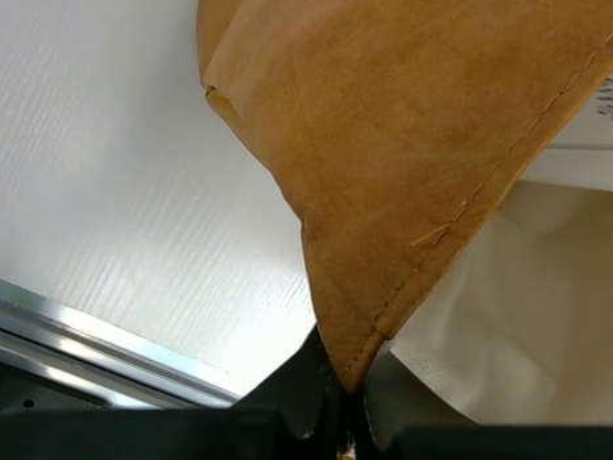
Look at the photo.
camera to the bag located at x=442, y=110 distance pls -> 10.8 centimeters.
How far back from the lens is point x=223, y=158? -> 34.9 centimeters.
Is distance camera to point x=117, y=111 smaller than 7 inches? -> No.
